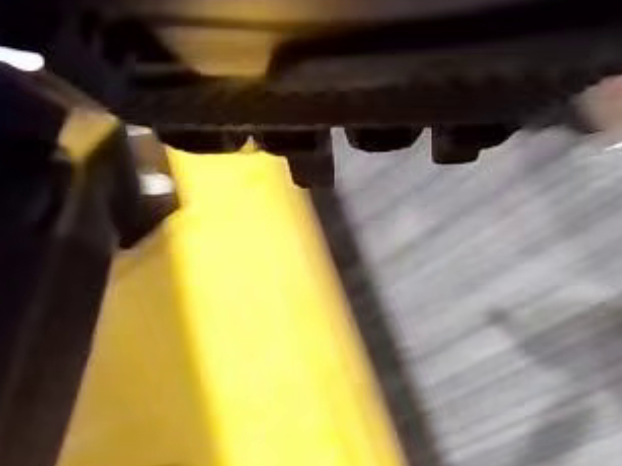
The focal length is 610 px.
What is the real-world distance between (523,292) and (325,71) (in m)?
0.658

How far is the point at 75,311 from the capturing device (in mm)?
60

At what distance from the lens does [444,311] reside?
0.715 metres

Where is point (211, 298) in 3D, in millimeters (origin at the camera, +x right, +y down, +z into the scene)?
(-96, 67, 605)

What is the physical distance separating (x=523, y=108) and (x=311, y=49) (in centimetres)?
2.4

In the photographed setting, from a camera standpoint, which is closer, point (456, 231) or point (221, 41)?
point (221, 41)

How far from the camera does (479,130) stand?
0.280 feet

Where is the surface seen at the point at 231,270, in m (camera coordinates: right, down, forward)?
(-0.074, 0.038, 0.597)

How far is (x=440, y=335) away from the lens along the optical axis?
2.333 ft

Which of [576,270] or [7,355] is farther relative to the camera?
[576,270]

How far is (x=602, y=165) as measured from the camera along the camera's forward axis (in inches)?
25.50

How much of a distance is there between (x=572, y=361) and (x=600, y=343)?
0.033 meters

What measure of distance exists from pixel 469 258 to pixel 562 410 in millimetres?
187

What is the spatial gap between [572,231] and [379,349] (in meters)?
0.256

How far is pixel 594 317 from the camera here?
62.4 centimetres

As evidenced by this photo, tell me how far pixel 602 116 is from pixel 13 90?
698mm

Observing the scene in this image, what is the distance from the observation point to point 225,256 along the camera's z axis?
1.984ft

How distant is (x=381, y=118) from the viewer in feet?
0.207

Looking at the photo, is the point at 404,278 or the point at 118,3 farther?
the point at 404,278

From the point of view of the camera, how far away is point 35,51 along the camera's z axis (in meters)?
0.051

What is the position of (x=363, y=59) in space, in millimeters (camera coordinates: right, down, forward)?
(5, -15, 54)
